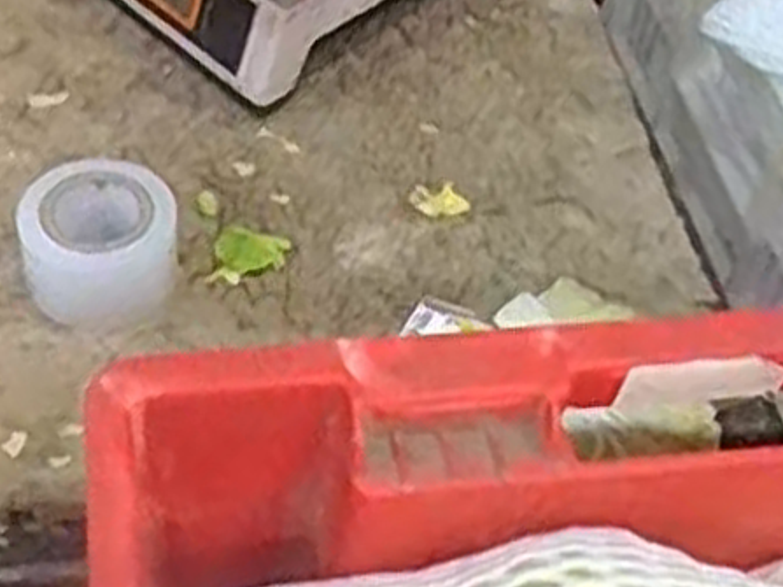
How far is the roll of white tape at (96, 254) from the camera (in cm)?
57.7
